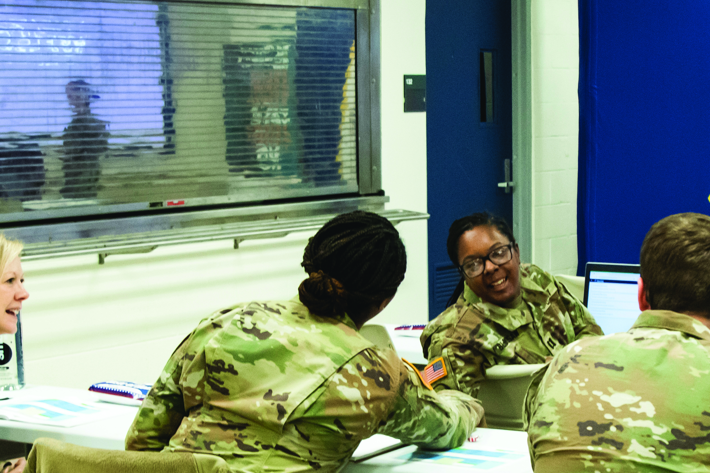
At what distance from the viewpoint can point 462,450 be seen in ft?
9.45

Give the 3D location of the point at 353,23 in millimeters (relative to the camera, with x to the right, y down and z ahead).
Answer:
(-6, -996, 6647)

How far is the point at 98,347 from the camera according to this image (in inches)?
220

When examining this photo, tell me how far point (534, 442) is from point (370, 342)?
51 centimetres

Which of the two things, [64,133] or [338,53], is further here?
[338,53]

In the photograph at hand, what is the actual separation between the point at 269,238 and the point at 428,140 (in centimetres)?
136

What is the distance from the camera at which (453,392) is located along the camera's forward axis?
3118mm

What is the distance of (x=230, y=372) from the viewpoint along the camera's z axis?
2573 millimetres

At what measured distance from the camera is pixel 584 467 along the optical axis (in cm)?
216

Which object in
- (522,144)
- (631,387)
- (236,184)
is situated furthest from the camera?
(522,144)

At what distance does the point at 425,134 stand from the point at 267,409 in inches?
186

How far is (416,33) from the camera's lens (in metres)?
7.02

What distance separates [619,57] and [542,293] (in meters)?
3.52

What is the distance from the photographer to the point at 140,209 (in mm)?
5773

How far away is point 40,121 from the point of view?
212 inches

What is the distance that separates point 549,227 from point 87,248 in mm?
3351

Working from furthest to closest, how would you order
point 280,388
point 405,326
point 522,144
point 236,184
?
point 522,144 → point 236,184 → point 405,326 → point 280,388

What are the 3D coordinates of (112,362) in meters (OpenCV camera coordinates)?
(-0.97, 0.51, 5.64)

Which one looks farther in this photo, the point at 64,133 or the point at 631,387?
the point at 64,133

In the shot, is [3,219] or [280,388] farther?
[3,219]

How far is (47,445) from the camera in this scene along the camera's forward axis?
2397mm

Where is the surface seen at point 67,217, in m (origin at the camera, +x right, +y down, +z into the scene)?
(-1.12, -0.07, 5.50)

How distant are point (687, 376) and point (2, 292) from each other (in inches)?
60.0
